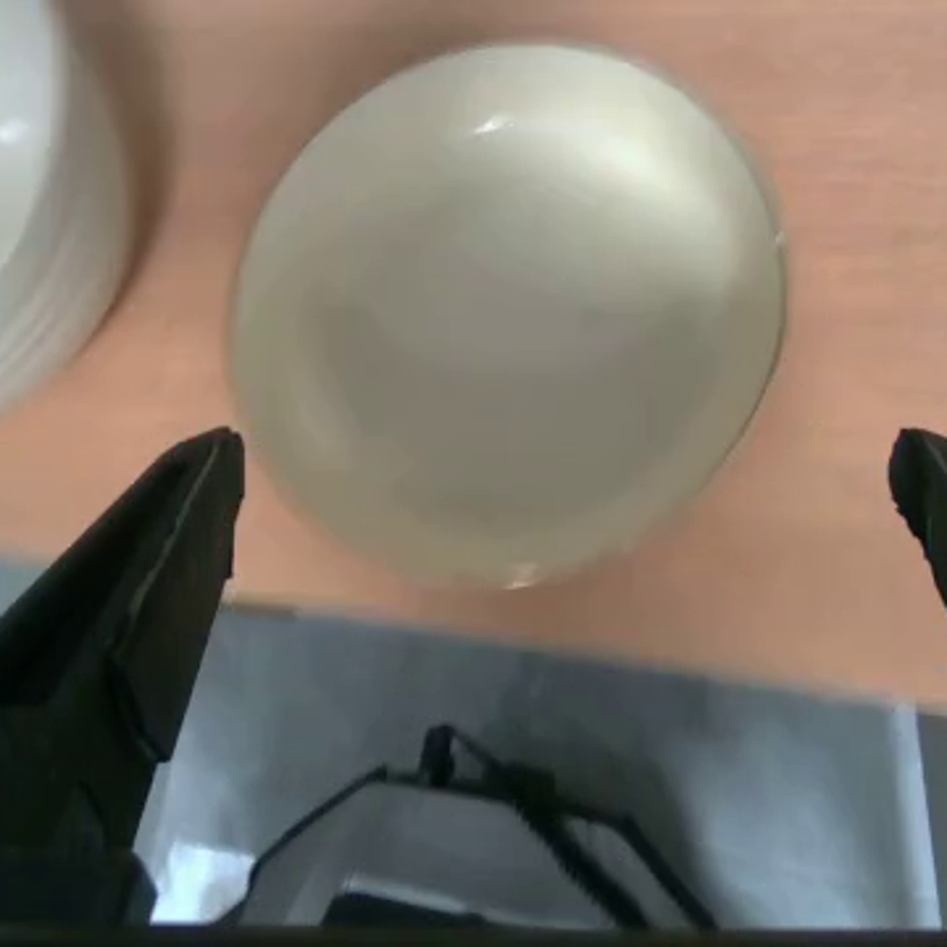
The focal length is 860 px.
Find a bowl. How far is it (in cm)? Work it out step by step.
Location: (509, 298)
Endpoints: (340, 535), (676, 86)
Size in pixels = √((676 - 340)² + (535 - 86)²) = 561 px
Real size ≈ 15.3 cm
Distance from the camera = focal length · real size / size in pixels = 860 · 15.3 / 561 = 23.5 cm
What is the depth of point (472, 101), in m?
0.257
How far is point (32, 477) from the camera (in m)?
0.264
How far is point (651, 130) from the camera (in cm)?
23.9
